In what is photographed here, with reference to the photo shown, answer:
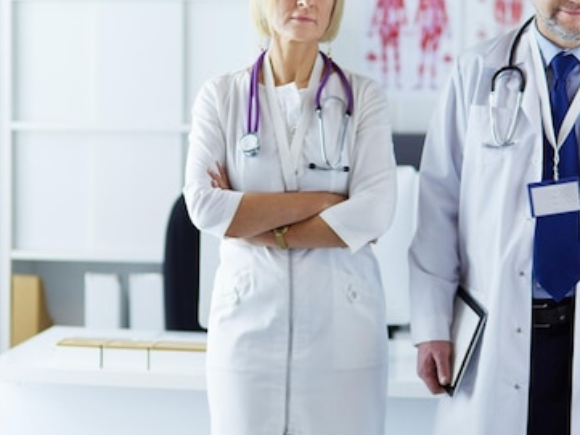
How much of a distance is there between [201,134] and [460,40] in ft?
7.45

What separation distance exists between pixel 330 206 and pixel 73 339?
1.09 meters

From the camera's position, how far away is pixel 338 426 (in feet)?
8.94

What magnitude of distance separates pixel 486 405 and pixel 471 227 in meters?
0.35

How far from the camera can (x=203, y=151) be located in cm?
278

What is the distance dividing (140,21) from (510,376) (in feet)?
8.23

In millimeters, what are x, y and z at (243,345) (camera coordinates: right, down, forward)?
(-94, 258, 2710)

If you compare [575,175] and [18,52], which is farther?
[18,52]

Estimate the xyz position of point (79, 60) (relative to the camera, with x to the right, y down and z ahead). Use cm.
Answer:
(-74, -56, 475)

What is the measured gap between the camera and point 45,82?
476 centimetres

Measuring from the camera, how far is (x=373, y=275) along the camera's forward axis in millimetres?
2793

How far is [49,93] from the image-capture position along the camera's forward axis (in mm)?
4761

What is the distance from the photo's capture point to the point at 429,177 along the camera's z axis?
2814 millimetres

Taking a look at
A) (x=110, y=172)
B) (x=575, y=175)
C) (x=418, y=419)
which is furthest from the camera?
(x=110, y=172)

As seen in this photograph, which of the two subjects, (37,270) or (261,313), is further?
(37,270)

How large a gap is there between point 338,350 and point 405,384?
0.61 metres

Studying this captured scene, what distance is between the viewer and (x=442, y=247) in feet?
9.10

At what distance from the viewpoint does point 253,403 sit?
2.71 m

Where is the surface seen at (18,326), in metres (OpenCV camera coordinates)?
(-0.97, 0.39, 4.80)

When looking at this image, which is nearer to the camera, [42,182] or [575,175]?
[575,175]

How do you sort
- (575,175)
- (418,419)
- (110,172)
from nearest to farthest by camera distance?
(575,175) < (418,419) < (110,172)

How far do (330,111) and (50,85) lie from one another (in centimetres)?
218

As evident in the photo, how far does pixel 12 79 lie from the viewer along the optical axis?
4745 millimetres
